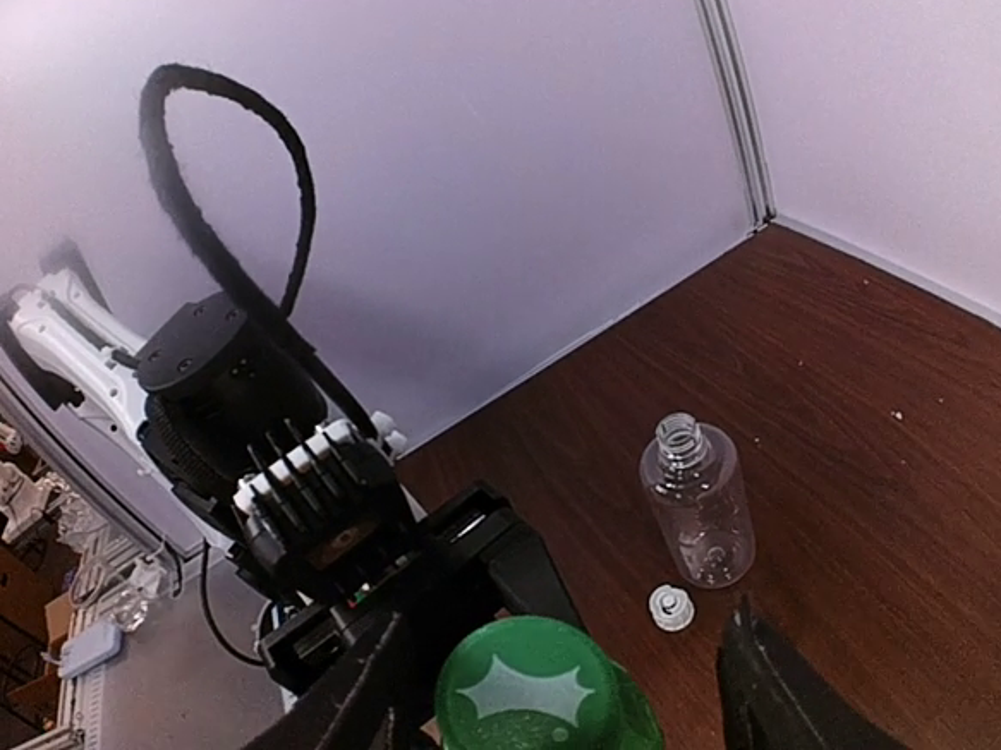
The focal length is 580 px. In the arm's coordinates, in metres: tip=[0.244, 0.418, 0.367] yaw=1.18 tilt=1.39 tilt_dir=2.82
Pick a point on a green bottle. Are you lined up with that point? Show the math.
Green bottle: pixel (527, 685)
Going straight down, the gripper lands at: (567, 646)
Offset right in the image ≈ -0.003 m
Offset up in the image ≈ -0.011 m
Image right, in the arm's axes = (cos(yaw), sin(yaw)) = (cos(1.18), sin(1.18)) = (0.381, 0.925)
Image up, in the arm's axes = (-sin(yaw), cos(yaw)) = (-0.925, 0.381)
Move = offset right × image right + offset up × image up = -0.003 × (0.381, 0.925) + (-0.011) × (-0.925, 0.381) = (0.009, -0.007) m
Target = tip + move = (0.244, 0.418) + (0.009, -0.007) = (0.253, 0.411) m
Length of the move = √(0.009² + (-0.007)²) = 0.011 m
Lined up (within 0.02 m)? 0.011 < 0.02, so yes
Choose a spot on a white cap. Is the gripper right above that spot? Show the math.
White cap: pixel (670, 603)
Going straight down, the gripper lands at: (567, 646)
Offset right in the image ≈ -0.026 m, ignoring height (the point only appears right of the landing spot because of the viewpoint)
Offset up in the image ≈ 0.175 m
Image right, in the arm's axes = (cos(yaw), sin(yaw)) = (cos(1.18), sin(1.18)) = (0.381, 0.925)
Image up, in the arm's axes = (-sin(yaw), cos(yaw)) = (-0.925, 0.381)
Move = offset right × image right + offset up × image up = -0.026 × (0.381, 0.925) + 0.175 × (-0.925, 0.381) = (-0.172, 0.043) m
Target = tip + move = (0.244, 0.418) + (-0.172, 0.043) = (0.072, 0.461) m
Length of the move = √((-0.172)² + 0.043²) = 0.177 m
Lined up (within 0.02 m)? 0.177 ≥ 0.02, so no
